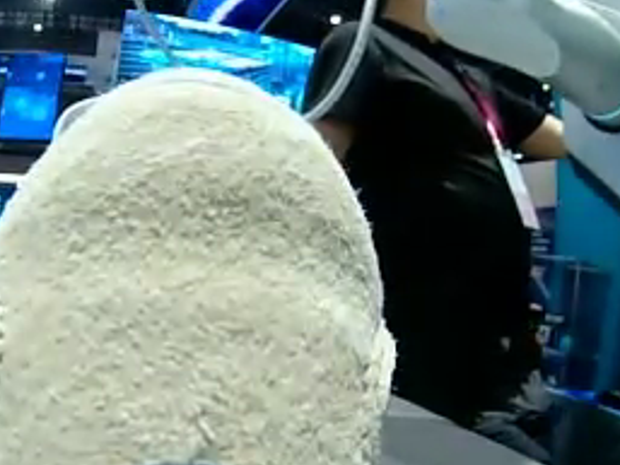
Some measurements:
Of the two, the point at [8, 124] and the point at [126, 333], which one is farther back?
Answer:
The point at [8, 124].
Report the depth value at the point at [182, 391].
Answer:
0.060 m.
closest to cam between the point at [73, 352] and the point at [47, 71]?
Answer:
The point at [73, 352].
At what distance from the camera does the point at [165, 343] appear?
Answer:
0.062 m.
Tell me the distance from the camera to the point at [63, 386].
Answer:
0.056 m.
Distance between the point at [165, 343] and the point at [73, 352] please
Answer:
0.012 m.
